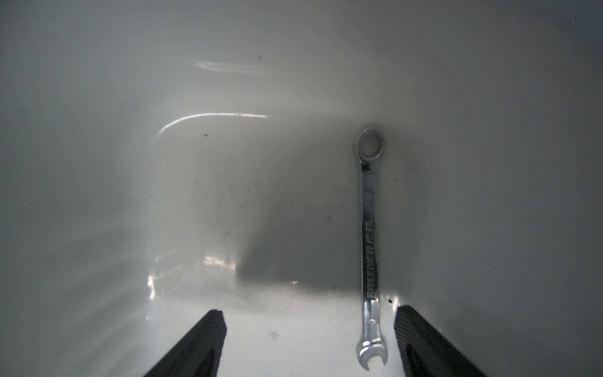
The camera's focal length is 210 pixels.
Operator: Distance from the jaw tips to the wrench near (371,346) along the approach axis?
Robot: 1.0 centimetres
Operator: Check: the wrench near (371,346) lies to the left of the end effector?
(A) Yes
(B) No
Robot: (B) No
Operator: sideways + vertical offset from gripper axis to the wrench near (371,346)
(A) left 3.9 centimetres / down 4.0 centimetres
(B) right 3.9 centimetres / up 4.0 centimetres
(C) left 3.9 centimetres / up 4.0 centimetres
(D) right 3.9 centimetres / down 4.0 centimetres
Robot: (D) right 3.9 centimetres / down 4.0 centimetres
